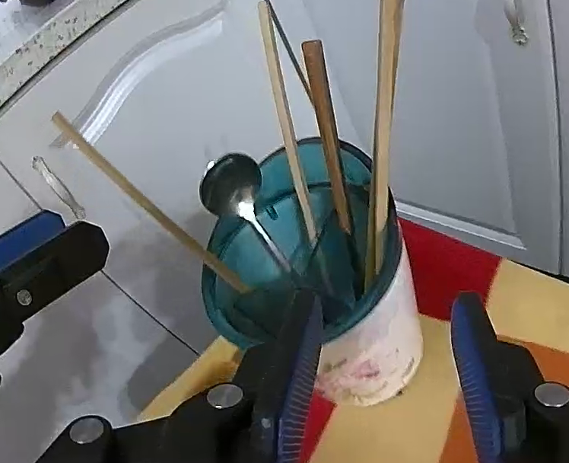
Query: the depth at the teal-rimmed white utensil cup at pixel [371, 333]?
Result: I'd say 9 inches.
Query: Please tell me the depth of the metal spoon at pixel [232, 185] as seen from the camera.
Result: It's roughly 11 inches from the lens.
Query: For the spot at [391, 397] and the spot at [390, 180], whose distance to the camera is larger?
Result: The spot at [390, 180] sits farther back.
Query: distance camera the spot at [339, 378]
Result: About 10 inches.
Query: Find the distance between the spot at [287, 134] and the camera.
Result: Looks like 11 inches.
Query: Looking from the camera, how much further away is the spot at [284, 12] than the spot at [298, 372]?
Result: Close to 24 inches.
Query: Find the depth of the spot at [103, 410].
Result: Roughly 28 inches.
